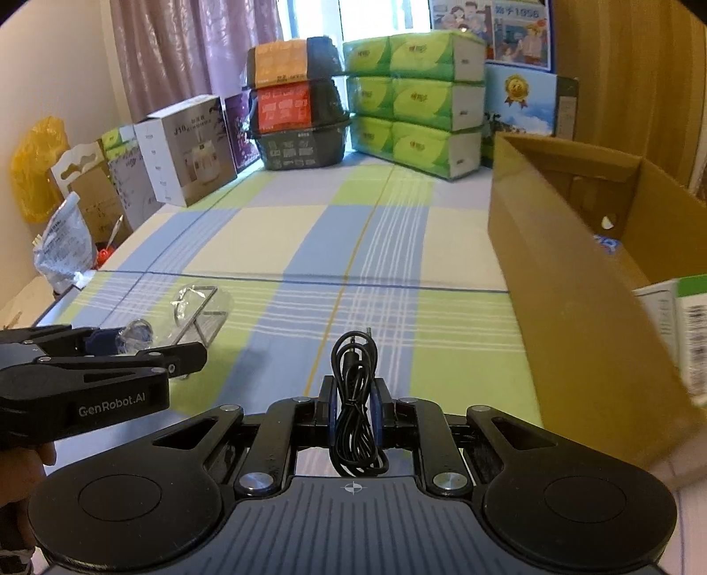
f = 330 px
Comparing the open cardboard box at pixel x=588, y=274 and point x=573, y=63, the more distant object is point x=573, y=63.
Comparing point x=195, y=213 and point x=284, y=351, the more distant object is point x=195, y=213.
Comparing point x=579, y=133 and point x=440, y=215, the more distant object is point x=579, y=133.
